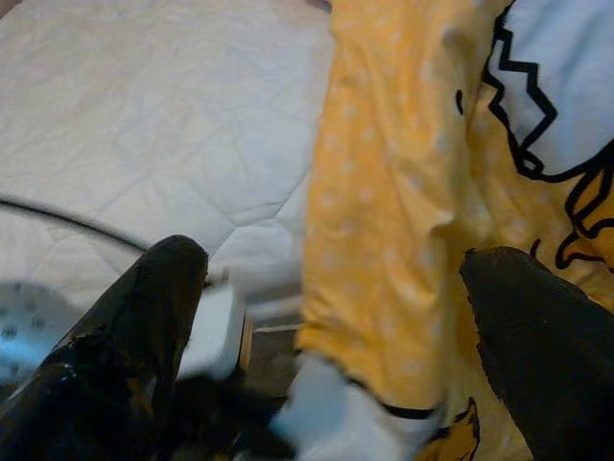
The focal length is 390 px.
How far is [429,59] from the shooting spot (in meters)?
0.23

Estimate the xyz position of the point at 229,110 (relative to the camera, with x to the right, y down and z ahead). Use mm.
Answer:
(-75, -117, 387)

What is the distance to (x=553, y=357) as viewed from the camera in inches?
2.67

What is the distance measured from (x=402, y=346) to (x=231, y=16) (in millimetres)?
473

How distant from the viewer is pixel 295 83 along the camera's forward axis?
14.74 inches

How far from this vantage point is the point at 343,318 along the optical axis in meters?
0.27

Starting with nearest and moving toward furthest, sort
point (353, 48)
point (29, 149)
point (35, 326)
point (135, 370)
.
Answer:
point (135, 370) < point (35, 326) < point (353, 48) < point (29, 149)

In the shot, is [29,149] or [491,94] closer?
[491,94]

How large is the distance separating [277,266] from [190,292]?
8.45 inches

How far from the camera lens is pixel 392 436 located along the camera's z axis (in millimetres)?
230

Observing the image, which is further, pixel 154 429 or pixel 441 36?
pixel 441 36

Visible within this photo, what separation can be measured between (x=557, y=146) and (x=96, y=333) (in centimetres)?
26.4

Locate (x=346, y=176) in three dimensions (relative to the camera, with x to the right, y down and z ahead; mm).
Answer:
(29, -37, 274)

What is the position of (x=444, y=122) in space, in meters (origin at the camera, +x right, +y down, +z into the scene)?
(0.081, -0.062, 0.226)

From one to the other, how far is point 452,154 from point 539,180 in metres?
0.07

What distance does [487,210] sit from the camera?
262mm

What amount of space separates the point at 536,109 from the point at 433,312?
0.452 ft

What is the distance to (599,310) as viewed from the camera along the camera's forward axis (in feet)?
0.23

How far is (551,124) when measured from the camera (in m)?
0.23

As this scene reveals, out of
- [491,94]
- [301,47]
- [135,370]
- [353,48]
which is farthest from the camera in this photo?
[301,47]

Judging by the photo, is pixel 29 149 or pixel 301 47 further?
pixel 29 149

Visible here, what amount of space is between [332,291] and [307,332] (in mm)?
40

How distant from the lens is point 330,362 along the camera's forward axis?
26.9 cm
